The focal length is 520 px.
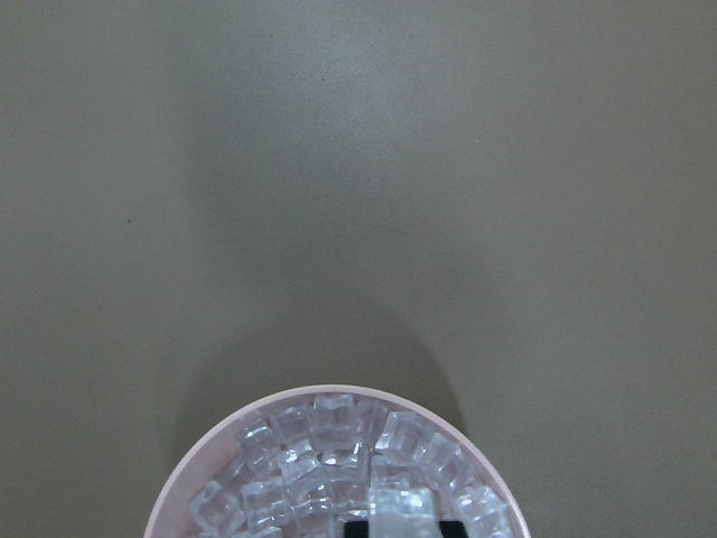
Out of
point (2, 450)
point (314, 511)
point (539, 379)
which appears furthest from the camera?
point (2, 450)

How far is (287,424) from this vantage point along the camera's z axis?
29.3 centimetres

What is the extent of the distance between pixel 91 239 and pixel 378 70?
24.8 cm

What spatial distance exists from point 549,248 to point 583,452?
138 millimetres

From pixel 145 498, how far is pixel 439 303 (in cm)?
24.8

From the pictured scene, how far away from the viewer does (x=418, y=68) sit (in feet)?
1.248

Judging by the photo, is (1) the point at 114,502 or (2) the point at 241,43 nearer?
(1) the point at 114,502

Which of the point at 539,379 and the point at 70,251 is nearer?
the point at 539,379

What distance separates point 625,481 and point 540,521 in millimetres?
62

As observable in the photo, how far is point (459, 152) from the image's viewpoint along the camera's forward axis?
0.371 metres

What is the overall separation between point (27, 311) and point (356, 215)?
25.5 centimetres

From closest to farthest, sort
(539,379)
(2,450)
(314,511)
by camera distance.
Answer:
1. (314,511)
2. (539,379)
3. (2,450)

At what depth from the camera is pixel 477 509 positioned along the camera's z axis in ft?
0.898

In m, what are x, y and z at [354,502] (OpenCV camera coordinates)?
(-0.003, 0.137, 0.302)

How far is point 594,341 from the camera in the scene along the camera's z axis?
0.351m

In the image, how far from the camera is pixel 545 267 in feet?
1.177

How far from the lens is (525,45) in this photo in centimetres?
37.6

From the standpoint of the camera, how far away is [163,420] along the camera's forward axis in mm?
369

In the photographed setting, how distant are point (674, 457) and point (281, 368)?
26.9cm

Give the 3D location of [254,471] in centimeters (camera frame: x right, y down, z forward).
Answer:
(-6.1, 11.8, 29.9)

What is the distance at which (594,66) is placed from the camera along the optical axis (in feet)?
1.215

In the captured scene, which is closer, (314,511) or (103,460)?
(314,511)

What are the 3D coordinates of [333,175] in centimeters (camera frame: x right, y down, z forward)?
(-1.9, -6.7, 37.7)
